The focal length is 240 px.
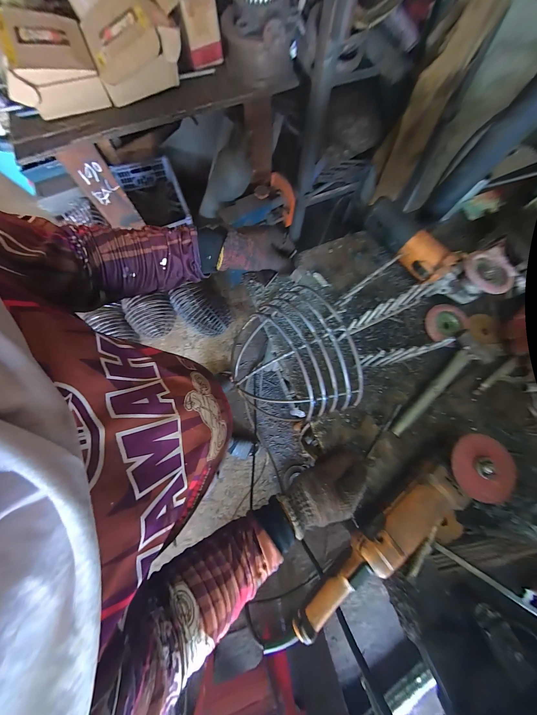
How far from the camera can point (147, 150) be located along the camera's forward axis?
1444mm

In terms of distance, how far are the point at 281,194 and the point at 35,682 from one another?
56.66 inches

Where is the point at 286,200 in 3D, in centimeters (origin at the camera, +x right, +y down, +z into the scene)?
(9.0, -77.9, 116.8)

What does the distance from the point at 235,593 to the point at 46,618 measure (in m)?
0.246

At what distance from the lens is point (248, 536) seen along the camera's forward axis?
1.067 feet

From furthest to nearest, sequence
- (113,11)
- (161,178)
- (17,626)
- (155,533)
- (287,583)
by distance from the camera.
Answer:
(161,178) > (287,583) > (113,11) > (155,533) > (17,626)

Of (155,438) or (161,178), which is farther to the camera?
(161,178)

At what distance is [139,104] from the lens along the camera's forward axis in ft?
2.466

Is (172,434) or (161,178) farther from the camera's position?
(161,178)

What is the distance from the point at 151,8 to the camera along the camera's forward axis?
692mm

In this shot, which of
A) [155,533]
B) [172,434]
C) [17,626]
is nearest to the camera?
[17,626]

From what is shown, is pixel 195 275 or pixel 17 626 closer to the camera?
pixel 17 626

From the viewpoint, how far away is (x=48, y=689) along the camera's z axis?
0.367 feet

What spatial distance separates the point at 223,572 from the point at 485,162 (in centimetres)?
73.8

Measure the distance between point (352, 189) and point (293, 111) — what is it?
448 mm

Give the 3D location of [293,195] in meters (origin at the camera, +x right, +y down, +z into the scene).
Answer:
(0.123, -0.785, 1.142)

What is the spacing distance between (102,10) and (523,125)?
3.790ft

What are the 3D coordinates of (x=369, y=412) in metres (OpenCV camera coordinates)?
(0.188, 0.104, 0.442)

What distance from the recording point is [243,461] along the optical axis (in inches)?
48.46

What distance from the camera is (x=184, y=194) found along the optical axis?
5.406 ft

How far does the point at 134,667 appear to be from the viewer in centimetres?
19.3

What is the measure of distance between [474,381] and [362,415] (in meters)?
0.235

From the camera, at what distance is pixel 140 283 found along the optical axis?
35.3 centimetres
